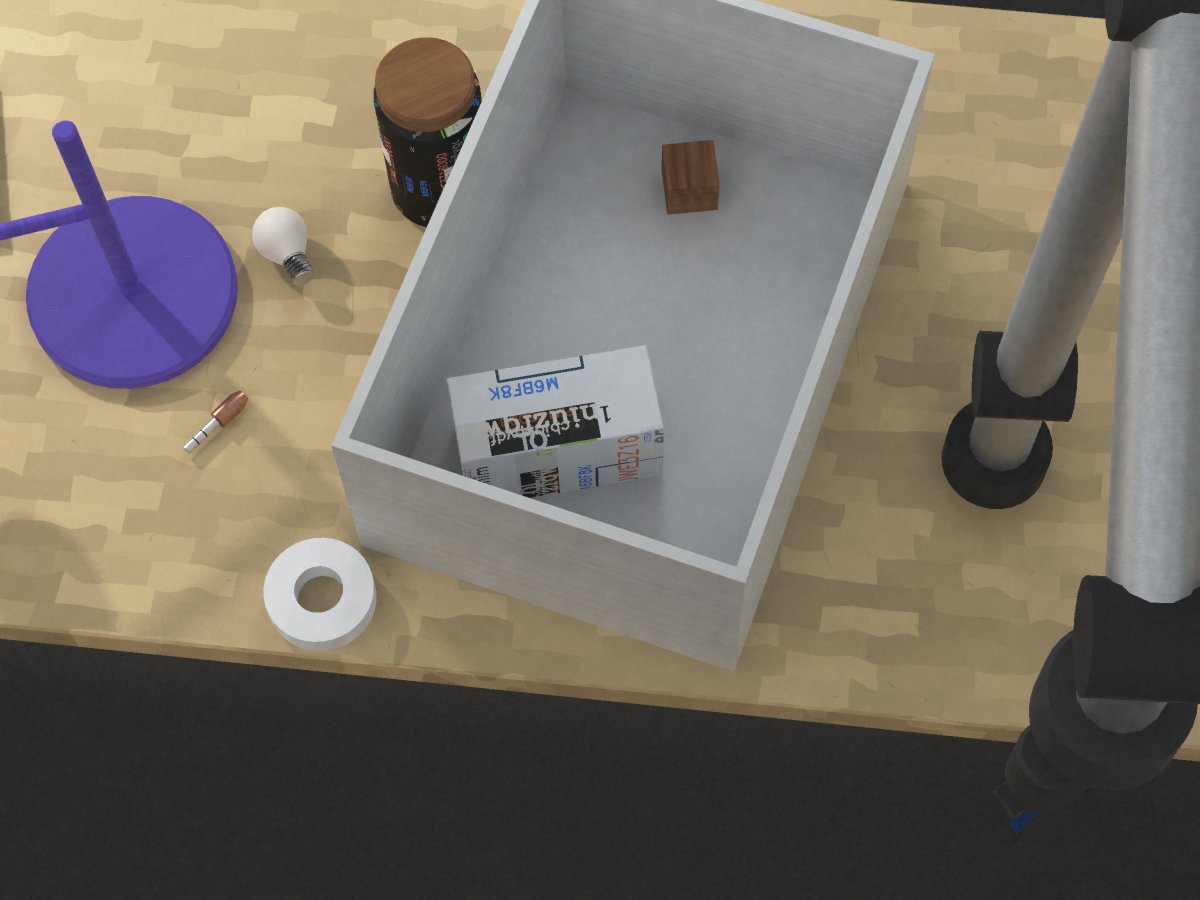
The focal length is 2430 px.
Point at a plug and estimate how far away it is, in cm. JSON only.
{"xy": [219, 418], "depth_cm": 163.1}
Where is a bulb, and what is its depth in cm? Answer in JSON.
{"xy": [284, 242], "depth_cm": 166.0}
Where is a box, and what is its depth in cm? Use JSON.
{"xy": [560, 423], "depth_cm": 155.1}
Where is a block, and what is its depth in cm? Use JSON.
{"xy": [690, 177], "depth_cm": 166.8}
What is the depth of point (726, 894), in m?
2.41
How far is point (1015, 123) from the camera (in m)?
1.73
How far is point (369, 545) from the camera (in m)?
1.60
